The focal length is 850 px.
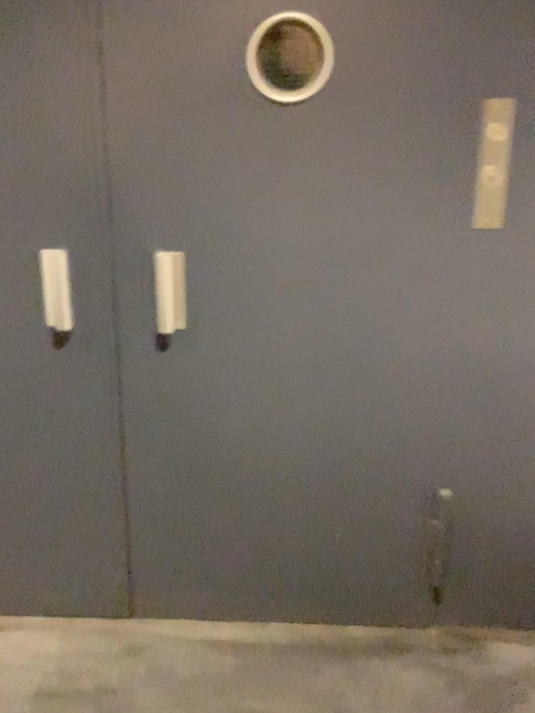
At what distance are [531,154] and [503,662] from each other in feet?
4.42

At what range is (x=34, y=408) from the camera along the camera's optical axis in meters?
2.31

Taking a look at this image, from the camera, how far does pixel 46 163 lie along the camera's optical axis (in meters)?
2.10

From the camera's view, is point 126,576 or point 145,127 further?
point 126,576

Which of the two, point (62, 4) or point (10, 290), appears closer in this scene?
point (62, 4)

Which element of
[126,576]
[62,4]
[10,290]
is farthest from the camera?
[126,576]

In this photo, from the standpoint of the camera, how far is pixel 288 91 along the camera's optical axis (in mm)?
2052

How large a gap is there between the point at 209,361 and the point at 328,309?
34cm

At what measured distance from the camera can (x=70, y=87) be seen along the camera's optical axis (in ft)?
6.71

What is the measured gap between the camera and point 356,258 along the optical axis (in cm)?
218

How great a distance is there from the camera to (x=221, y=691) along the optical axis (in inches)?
86.3

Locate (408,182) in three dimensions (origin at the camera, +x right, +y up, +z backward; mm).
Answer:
(343, 424, -2116)

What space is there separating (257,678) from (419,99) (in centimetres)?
153

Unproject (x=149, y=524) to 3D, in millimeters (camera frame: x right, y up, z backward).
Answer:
(-337, -482, -2422)

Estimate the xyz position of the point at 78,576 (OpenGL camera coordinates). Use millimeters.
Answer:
(-558, -648, -2478)

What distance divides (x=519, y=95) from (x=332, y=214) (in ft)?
1.68

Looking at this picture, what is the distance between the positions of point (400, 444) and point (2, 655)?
1241 mm

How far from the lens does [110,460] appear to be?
2.36 metres

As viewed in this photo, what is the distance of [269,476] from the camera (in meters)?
2.37

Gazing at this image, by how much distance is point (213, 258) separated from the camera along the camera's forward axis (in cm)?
218

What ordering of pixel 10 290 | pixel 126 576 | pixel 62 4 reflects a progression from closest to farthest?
pixel 62 4 < pixel 10 290 < pixel 126 576

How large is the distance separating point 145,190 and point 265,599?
4.02 ft
